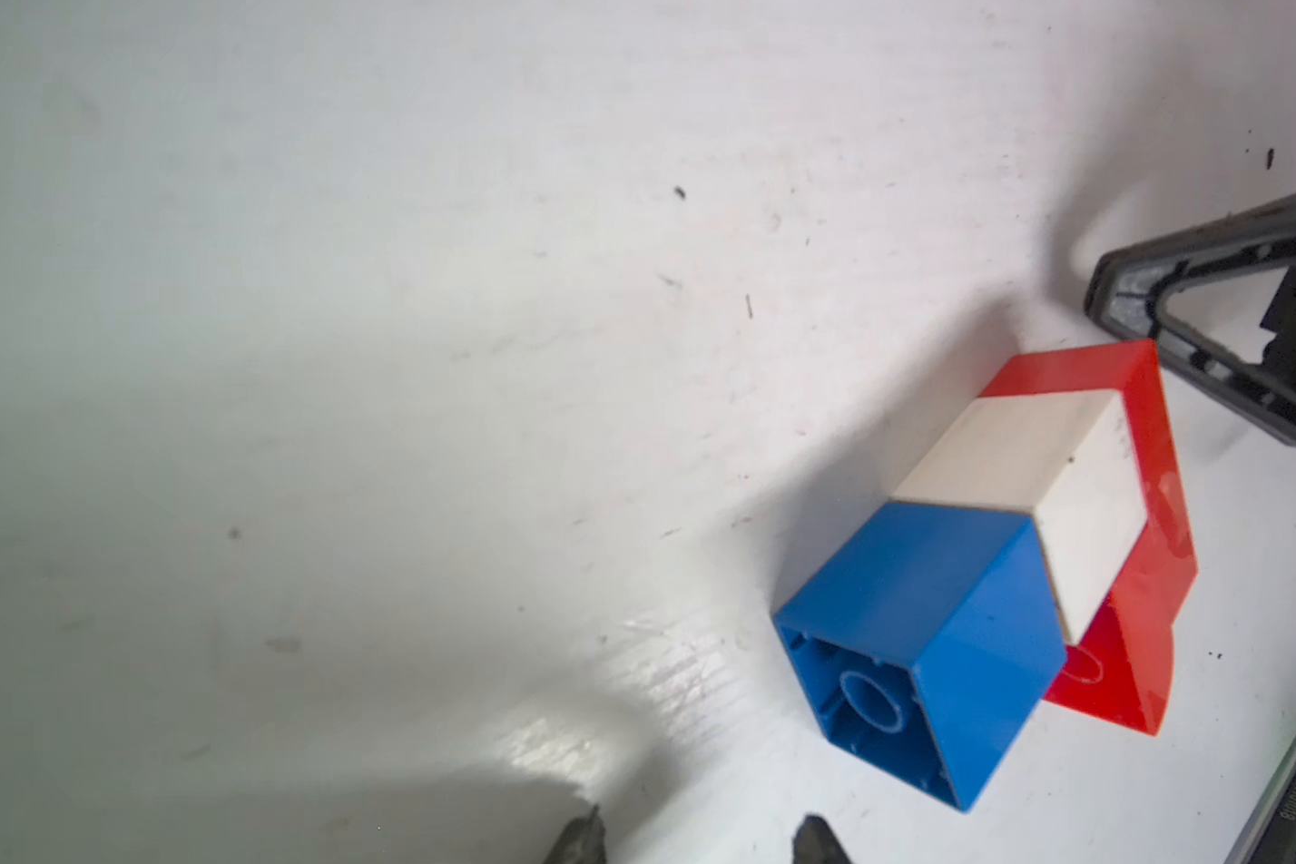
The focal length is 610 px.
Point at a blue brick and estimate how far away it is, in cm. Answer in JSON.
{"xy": [919, 630], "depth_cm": 9.6}
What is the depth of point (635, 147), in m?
0.090
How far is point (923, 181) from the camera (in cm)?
12.6
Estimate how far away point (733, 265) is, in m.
0.101
